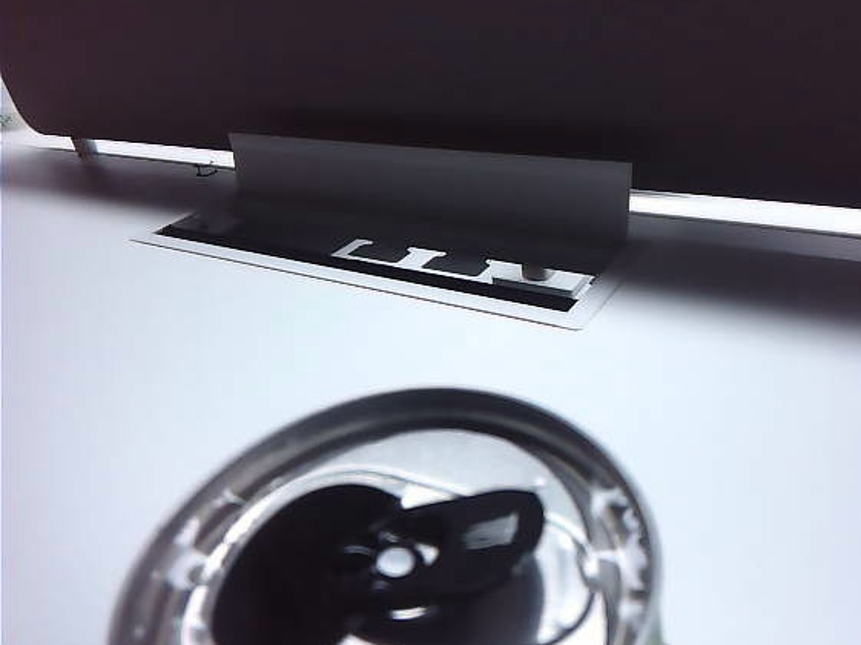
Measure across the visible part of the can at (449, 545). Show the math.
Actual size ≈ 19.0 cm
Edge pixels: (149, 545), (656, 545)
Size in the image = 656 - 149 = 507 px
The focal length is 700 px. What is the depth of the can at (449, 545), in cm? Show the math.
Distance = focal length * actual size / size in the image = 700 * 19.0 / 507 = 26.2 cm
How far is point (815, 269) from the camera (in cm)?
39.8
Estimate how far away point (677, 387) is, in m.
0.32
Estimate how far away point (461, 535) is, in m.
0.27
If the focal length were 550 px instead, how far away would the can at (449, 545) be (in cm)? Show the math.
Distance = focal length * actual size / size in the image = 550 * 19.0 / 507 = 20.6 cm
